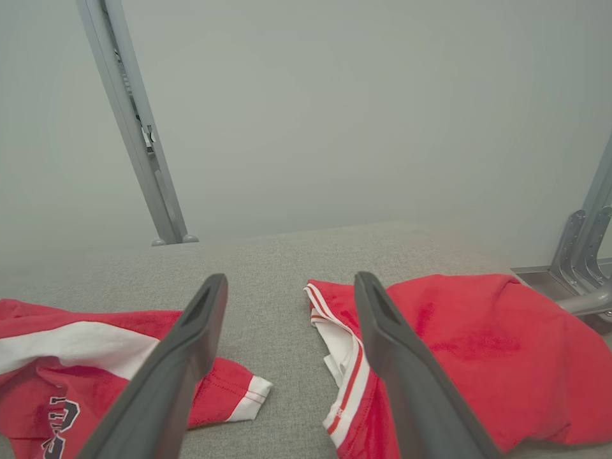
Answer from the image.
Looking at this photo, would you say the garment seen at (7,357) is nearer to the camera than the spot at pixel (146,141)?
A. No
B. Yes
B. Yes
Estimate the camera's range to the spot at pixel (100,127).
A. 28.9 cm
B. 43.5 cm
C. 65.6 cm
C. 65.6 cm
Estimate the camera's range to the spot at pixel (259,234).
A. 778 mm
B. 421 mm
A. 778 mm
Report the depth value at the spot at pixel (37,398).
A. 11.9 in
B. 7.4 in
B. 7.4 in
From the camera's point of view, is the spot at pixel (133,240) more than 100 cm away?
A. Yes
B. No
B. No
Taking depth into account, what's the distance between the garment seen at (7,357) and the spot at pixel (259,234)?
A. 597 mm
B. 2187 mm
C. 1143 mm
A. 597 mm
